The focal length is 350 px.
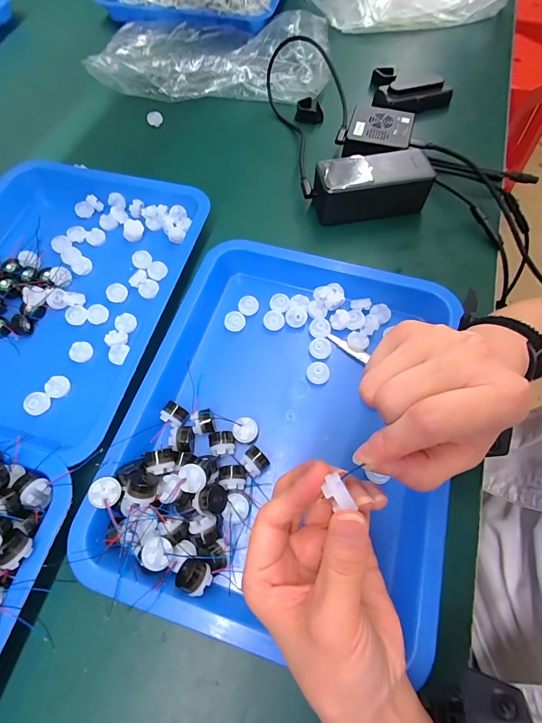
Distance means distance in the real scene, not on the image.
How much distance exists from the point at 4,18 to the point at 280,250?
746mm

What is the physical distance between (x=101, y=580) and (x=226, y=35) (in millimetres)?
786

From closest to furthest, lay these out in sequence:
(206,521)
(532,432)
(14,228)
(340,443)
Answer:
(206,521), (340,443), (532,432), (14,228)

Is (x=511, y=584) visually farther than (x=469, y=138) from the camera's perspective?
No

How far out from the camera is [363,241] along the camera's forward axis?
41.9 cm

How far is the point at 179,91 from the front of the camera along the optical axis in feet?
1.710

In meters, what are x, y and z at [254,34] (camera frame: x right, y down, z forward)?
(-0.027, -0.558, 0.603)

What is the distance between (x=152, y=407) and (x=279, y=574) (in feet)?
0.611

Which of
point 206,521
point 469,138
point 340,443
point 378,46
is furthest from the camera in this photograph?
point 378,46

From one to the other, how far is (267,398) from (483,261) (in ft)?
0.969

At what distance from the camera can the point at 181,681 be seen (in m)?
0.247

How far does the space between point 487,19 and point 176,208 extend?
2.589 ft

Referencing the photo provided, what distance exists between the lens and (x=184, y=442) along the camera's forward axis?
0.300 metres

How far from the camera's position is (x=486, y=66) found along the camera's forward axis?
620 millimetres

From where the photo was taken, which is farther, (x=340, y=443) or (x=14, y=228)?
(x=14, y=228)

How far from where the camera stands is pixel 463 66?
2.001ft

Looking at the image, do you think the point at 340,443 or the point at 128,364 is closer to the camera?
the point at 340,443

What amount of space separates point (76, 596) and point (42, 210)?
1.357 ft

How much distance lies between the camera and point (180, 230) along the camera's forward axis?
403mm

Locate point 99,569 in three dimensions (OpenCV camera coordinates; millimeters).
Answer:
(-120, 146, 248)

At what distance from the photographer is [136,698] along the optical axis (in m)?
0.245

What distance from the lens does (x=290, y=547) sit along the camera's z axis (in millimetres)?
198

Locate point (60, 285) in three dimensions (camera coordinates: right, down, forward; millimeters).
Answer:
(-223, -80, 375)
